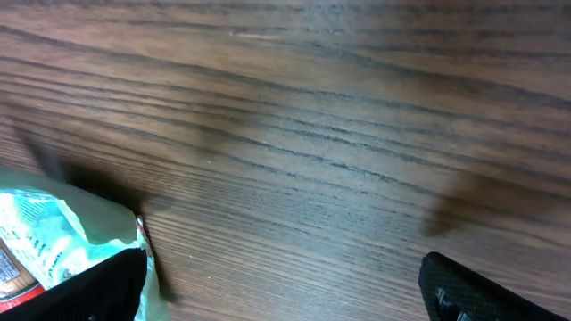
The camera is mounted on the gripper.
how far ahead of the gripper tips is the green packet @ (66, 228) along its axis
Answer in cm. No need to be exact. about 2 cm
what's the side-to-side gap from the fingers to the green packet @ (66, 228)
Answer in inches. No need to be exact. left: 3 in
